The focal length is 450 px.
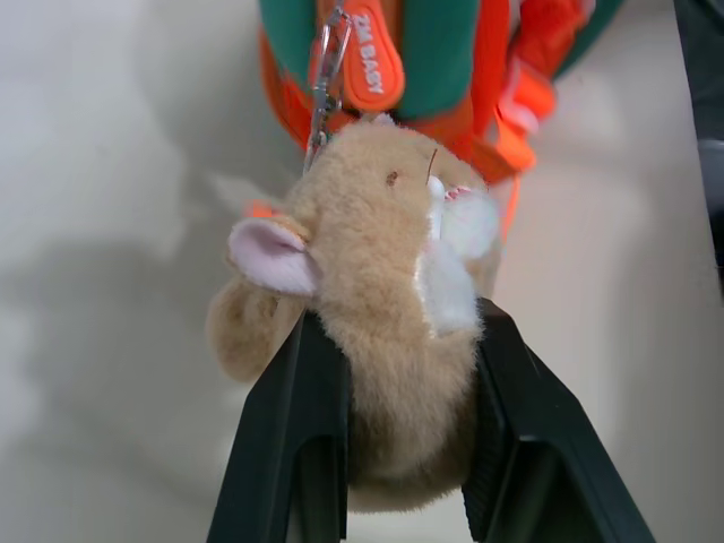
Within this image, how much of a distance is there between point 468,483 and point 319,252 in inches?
1.76

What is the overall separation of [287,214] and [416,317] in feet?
0.111

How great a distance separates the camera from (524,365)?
66mm

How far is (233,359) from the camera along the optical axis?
4.46 inches

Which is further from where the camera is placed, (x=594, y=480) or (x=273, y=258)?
(x=273, y=258)

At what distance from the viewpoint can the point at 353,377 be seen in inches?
2.56

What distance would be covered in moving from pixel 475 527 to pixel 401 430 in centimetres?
2.3

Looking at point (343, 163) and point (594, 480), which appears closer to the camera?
point (594, 480)

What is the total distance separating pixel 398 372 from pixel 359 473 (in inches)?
0.72

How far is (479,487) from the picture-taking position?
67 mm

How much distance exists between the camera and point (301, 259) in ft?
0.254

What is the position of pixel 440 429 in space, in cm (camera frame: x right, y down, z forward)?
(1.2, 2.3, 6.5)

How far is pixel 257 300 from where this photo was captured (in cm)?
10.1

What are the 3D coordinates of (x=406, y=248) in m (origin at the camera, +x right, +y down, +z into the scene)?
(0.007, -0.004, 0.073)

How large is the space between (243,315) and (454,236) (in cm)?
5.5

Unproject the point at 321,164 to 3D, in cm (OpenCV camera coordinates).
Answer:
(-0.8, -2.2, 9.0)

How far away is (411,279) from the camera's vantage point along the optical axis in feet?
0.228

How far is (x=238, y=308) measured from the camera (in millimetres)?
109

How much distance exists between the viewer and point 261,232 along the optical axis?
3.12 inches
